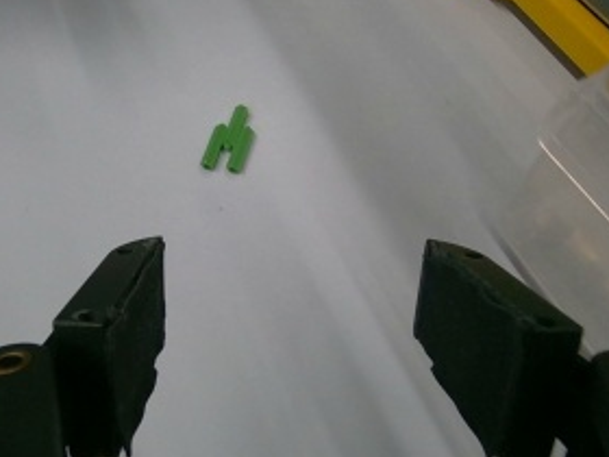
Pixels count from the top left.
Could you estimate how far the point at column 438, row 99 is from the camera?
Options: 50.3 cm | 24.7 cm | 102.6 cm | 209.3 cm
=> 24.7 cm
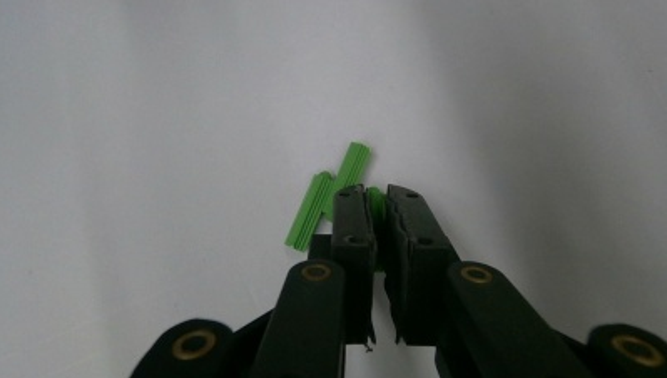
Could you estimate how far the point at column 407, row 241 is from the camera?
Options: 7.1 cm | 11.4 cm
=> 7.1 cm
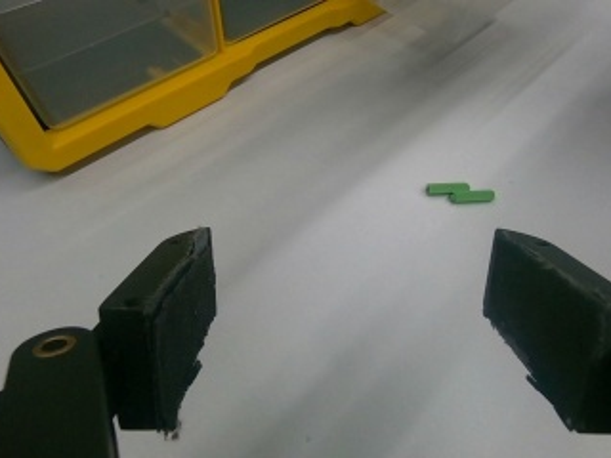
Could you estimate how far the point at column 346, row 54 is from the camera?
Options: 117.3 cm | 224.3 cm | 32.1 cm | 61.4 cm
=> 32.1 cm
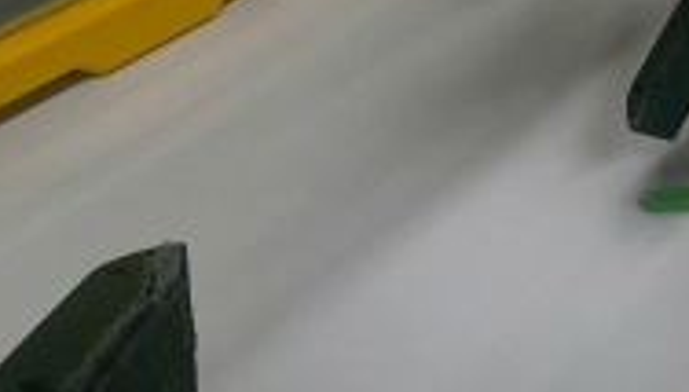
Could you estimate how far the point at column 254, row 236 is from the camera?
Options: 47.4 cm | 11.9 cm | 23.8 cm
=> 23.8 cm
